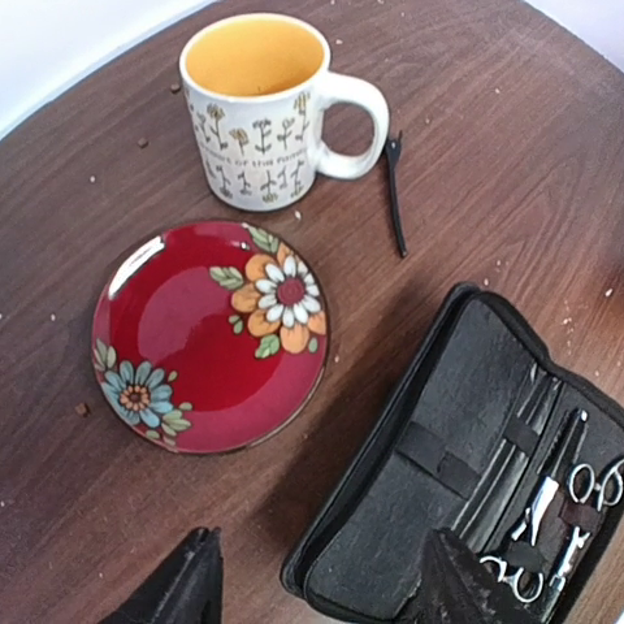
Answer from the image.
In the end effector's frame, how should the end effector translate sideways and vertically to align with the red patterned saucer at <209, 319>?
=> left: 75 millimeters; down: 27 millimeters
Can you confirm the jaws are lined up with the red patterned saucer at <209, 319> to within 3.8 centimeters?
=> no
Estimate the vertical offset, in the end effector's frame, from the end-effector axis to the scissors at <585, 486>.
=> down: 129 millimeters
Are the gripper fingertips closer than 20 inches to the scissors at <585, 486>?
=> yes
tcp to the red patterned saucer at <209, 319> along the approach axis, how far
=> 198 millimeters
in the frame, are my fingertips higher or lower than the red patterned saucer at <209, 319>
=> lower
